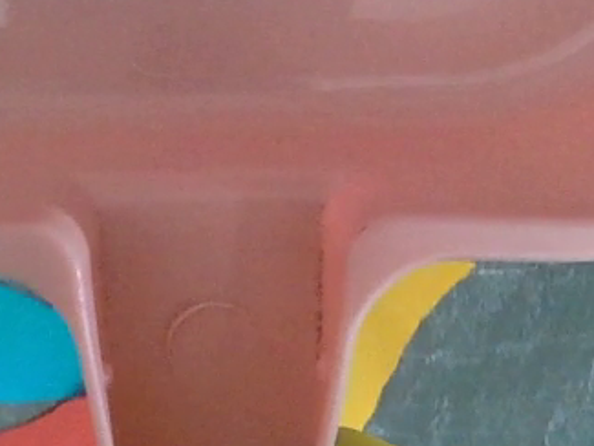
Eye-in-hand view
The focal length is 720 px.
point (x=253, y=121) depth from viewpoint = 8 centimetres
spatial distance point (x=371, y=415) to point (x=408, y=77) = 8 centimetres
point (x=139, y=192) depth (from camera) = 6 centimetres
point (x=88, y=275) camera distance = 6 centimetres
